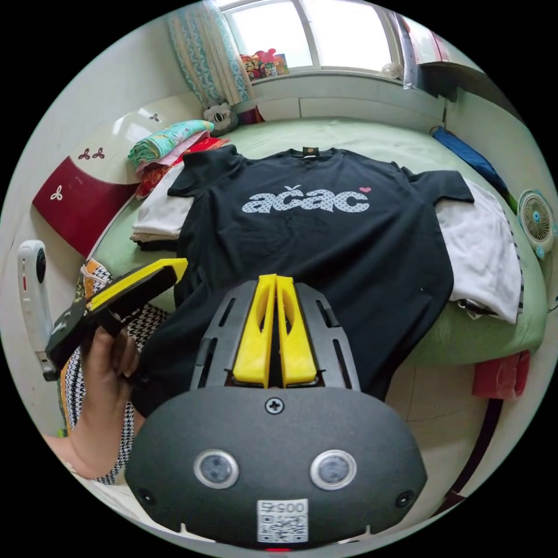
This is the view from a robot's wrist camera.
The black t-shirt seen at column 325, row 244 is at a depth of 11.1 inches.
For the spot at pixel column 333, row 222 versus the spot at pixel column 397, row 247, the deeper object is the spot at pixel column 333, row 222.
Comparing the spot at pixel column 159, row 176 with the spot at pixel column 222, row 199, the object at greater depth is the spot at pixel column 159, row 176.
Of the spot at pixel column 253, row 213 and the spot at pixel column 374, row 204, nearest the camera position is the spot at pixel column 374, row 204.
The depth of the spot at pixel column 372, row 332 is 7.9 inches.
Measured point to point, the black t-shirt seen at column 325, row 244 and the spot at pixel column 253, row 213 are 7.5 inches apart.
